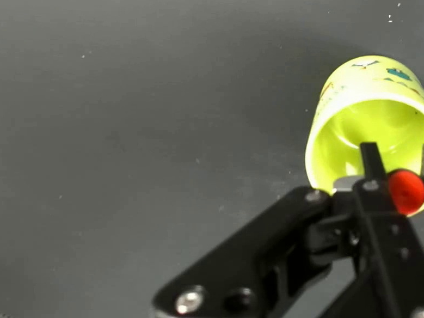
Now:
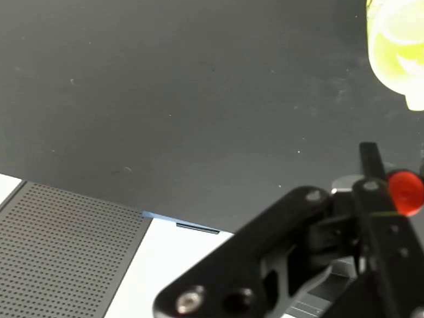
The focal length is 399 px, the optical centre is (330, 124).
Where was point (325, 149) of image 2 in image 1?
hidden
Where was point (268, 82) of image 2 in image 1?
[188, 172]
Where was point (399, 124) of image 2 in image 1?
hidden
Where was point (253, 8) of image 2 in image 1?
[182, 82]
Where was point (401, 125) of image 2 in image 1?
hidden
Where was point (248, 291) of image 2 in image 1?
on the gripper
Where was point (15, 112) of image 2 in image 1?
out of view
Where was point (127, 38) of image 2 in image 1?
[18, 94]
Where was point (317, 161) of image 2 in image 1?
hidden
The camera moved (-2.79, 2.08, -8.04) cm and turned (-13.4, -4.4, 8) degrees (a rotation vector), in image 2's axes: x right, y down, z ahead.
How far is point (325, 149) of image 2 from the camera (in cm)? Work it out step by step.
Match in image 1: hidden, so can't triangulate
Depth: about 51.2 cm
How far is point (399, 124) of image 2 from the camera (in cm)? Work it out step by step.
Match in image 1: hidden, so can't triangulate
Depth: about 48.4 cm
